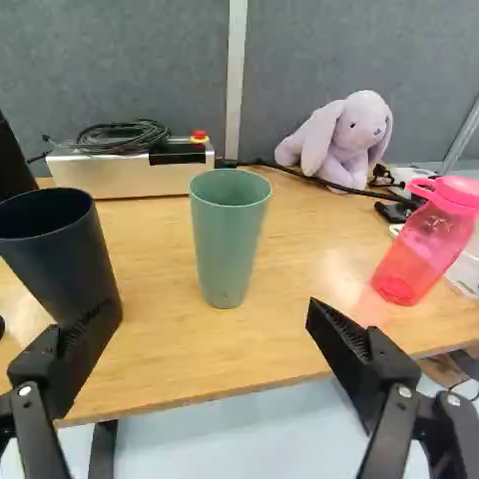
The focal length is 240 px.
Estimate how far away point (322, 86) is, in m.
0.67
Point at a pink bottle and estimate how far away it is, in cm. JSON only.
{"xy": [436, 234], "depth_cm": 27.0}
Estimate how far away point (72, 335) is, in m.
0.13
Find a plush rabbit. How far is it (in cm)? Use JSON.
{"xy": [345, 137], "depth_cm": 52.1}
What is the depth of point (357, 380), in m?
0.12
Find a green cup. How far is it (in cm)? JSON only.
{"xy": [230, 199], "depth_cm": 29.8}
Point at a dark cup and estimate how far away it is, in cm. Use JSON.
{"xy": [61, 256], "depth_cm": 19.3}
